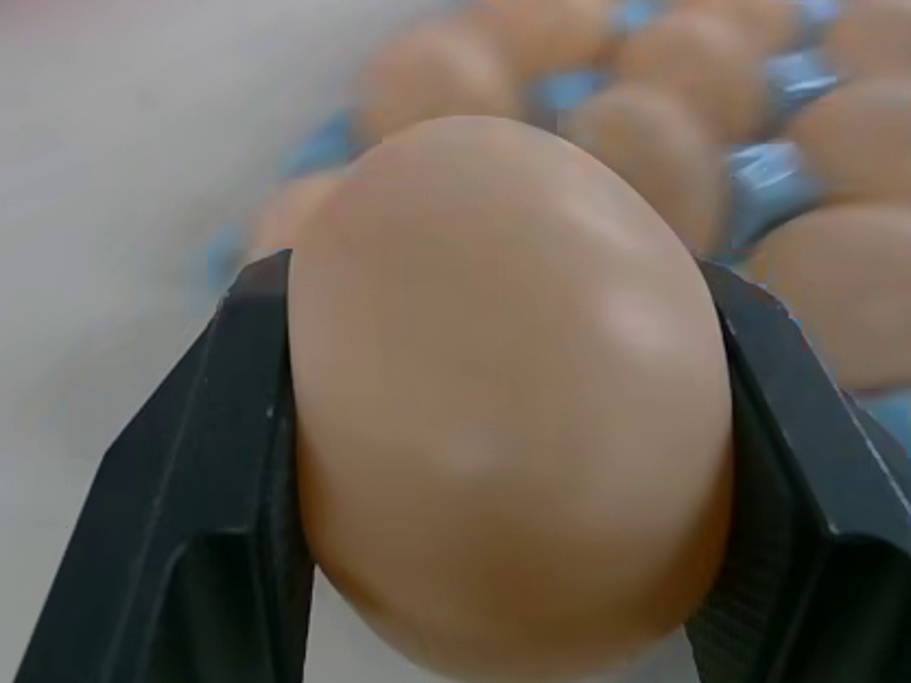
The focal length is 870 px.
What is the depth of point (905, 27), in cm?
25.1
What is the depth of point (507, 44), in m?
0.225
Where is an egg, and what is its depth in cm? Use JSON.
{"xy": [505, 398], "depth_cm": 6.3}
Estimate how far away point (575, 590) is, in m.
0.062
